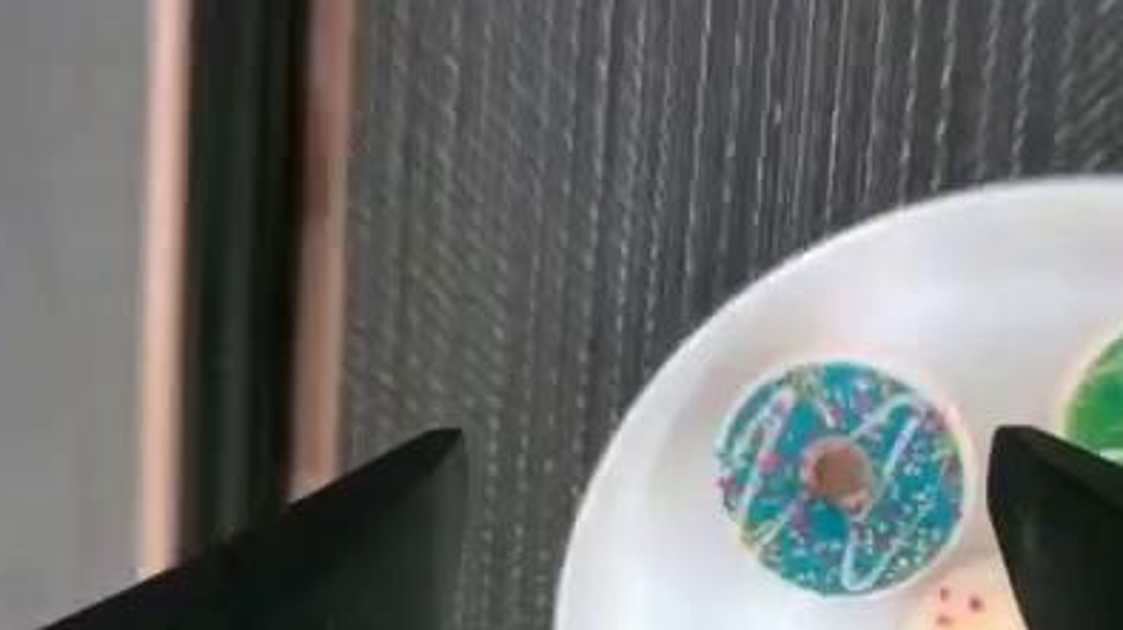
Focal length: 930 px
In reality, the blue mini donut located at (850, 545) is 0.043 m wide.
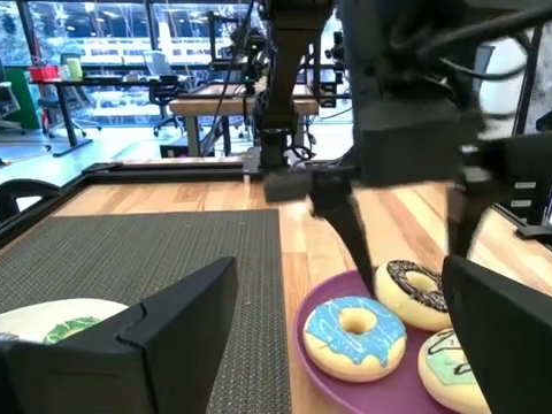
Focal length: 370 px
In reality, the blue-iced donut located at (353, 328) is 0.078 m wide.
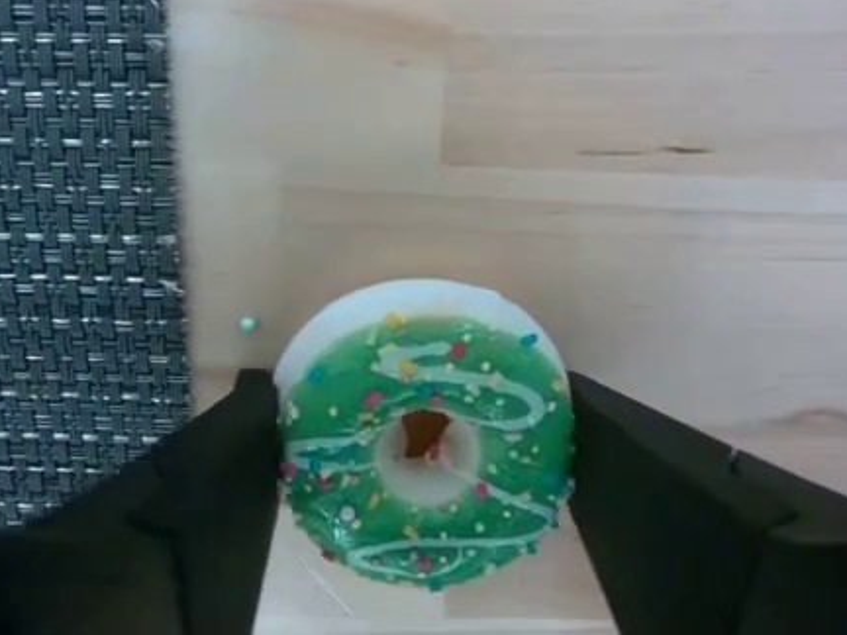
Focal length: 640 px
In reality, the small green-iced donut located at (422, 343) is 0.041 m wide.
